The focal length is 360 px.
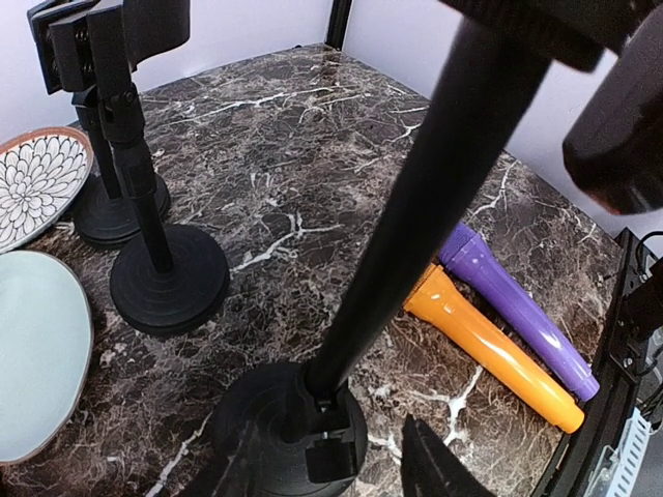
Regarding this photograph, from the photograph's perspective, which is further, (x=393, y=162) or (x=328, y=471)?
(x=393, y=162)

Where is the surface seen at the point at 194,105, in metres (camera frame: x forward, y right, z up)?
(0.466, -0.188, 0.211)

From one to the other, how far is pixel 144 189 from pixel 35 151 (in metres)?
0.311

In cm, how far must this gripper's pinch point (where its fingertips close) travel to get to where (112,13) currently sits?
16.9

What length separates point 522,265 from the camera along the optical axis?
1.218ft

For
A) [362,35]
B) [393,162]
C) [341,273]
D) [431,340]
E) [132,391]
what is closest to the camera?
[132,391]

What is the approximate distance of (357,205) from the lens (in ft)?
1.264

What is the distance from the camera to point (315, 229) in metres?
0.356

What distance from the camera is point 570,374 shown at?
0.874ft

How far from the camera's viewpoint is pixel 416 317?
1.019 ft

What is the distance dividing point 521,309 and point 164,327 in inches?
12.35

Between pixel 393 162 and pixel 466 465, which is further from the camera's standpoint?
pixel 393 162

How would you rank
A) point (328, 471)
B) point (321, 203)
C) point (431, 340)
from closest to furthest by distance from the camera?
point (328, 471)
point (431, 340)
point (321, 203)

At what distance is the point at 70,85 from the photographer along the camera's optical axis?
11.6cm

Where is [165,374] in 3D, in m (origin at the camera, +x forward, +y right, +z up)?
(0.246, -0.122, -0.096)

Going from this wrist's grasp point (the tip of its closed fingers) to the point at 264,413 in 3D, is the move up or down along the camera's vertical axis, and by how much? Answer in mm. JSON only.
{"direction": "down", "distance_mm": 59}

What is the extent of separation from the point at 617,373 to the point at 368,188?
0.375m

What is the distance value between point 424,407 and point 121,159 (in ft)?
0.916

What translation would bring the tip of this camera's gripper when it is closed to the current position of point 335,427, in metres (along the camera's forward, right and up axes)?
(0.016, 0.002, -0.005)

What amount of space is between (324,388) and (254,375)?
0.155m

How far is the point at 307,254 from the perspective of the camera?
336mm

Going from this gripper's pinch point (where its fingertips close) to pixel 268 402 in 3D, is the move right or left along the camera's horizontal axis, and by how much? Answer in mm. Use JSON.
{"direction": "left", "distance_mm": 41}

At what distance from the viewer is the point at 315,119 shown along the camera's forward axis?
0.479m

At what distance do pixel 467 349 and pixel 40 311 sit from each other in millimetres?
376

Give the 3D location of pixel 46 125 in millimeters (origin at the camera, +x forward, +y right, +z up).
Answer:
(404, -422, 189)

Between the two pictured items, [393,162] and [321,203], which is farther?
[393,162]

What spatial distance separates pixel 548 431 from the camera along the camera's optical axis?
253 mm
